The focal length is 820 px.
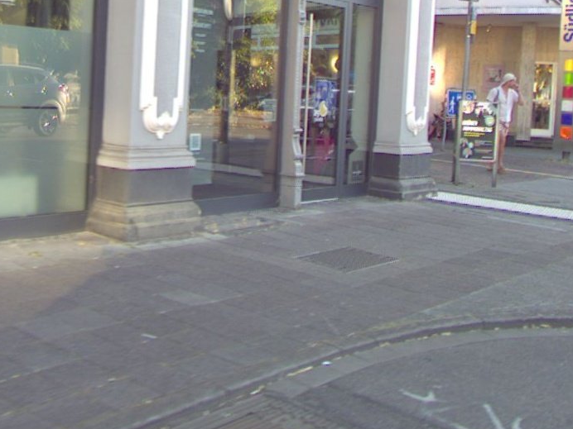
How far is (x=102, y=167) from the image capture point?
6.99 metres

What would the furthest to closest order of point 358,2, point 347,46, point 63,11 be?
1. point 358,2
2. point 347,46
3. point 63,11

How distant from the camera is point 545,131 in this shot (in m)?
27.6

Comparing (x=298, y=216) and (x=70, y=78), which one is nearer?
(x=70, y=78)

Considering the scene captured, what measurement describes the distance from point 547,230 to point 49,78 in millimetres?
5450

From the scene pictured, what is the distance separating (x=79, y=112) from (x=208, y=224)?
1.56 meters

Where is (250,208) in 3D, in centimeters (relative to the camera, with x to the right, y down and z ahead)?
(-39, -5, 888)

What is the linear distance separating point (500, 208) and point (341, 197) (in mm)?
1899

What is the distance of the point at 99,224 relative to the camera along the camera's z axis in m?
6.89

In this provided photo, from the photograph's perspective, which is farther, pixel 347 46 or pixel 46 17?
pixel 347 46

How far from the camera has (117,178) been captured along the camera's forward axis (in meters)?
6.91

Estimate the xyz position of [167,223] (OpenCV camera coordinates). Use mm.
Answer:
(-1019, 87, 7148)

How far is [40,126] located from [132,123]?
2.59 ft

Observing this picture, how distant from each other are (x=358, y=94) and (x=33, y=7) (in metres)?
5.58

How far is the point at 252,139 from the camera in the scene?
43.1ft

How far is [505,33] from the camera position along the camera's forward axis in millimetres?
27491

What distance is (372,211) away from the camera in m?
9.58

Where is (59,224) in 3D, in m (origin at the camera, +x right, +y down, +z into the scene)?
(-1.85, 0.11, 6.65)

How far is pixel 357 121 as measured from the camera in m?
11.4

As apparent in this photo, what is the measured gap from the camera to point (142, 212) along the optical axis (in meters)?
6.91

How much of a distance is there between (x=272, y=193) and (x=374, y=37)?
9.96 feet

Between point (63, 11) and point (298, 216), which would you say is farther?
point (298, 216)

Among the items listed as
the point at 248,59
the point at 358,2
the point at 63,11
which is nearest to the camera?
the point at 63,11
